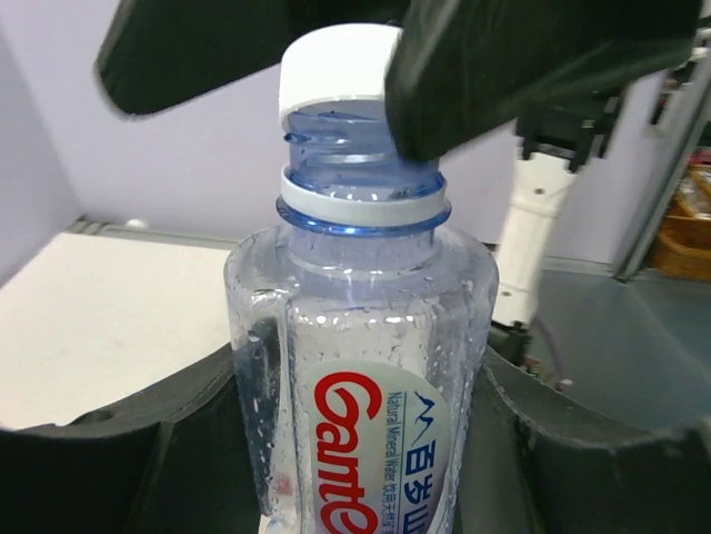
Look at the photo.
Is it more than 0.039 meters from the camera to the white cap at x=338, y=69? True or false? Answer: true
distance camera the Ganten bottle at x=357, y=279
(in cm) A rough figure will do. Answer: 8 centimeters
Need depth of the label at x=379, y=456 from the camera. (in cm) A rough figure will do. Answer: 8 centimeters
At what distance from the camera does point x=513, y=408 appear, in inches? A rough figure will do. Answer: 3 inches
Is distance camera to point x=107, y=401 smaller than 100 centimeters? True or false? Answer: true
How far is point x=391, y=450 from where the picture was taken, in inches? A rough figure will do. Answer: 3 inches
